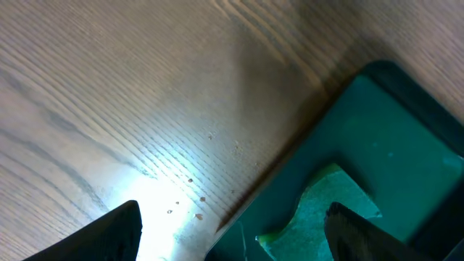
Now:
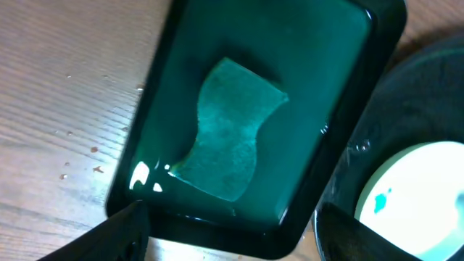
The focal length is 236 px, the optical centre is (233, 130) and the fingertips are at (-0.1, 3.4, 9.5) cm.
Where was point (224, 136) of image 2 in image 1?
[317, 229]
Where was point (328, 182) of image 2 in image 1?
out of view
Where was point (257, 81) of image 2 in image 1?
[360, 194]
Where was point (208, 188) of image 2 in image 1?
out of view
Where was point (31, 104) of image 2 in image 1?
[176, 150]
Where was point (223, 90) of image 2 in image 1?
[330, 192]
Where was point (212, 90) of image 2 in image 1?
[320, 189]
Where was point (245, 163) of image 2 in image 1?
[325, 257]
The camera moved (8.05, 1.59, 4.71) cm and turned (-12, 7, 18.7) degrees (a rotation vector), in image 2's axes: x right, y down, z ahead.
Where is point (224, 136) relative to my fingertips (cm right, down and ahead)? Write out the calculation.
Match in image 1: (317, 229)
Lens distortion: small
Without the rotation = (317, 229) rotated by (12, -7, -18.7) degrees = (300, 149)
Disparity in x = 300 − 224 = 76 px
Pixels from centre = 300 − 233 = 67 px
Depth = (focal length × move right − pixels from centre × move ahead) / disparity = (236 × 8.05 − 67 × 4.71) / 76 = (1899.8 − 315.57) / 76 = 1584.23 / 76 = 20.8 cm
Right of the camera = (x − centre x) × depth / focal length = (224 − 233) × 20.8 / 236 = -0.8 cm
Down from the camera = (y − centre y) × depth / focal length = (136 − 130) × 20.8 / 236 = 0.5 cm
From the fingertips = (right, down, depth) − fingertips = (-0.8, 0.5, 20.8) − (-0.1, 3.4, 9.5) = (-0.7, -2.9, 11.3) cm
Is that point where the fingertips would close? no
